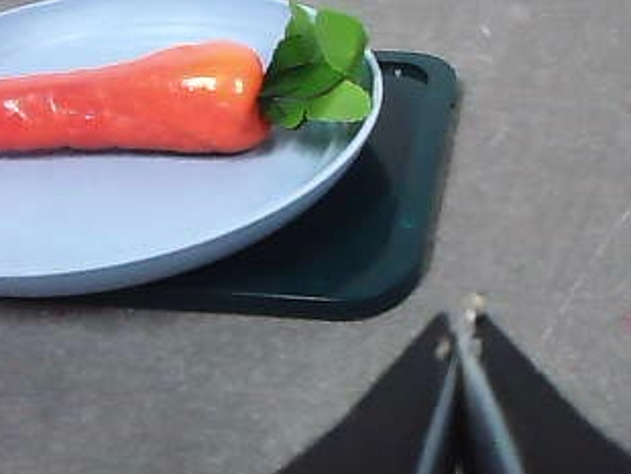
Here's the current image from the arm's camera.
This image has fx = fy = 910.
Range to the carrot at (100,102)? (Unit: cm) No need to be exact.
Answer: Roughly 35 cm.
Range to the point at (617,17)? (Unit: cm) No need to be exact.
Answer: Roughly 44 cm.
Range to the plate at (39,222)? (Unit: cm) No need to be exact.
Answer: Roughly 34 cm.
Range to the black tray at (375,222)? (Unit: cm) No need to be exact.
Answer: Roughly 33 cm.
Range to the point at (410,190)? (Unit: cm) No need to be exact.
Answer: Roughly 34 cm.
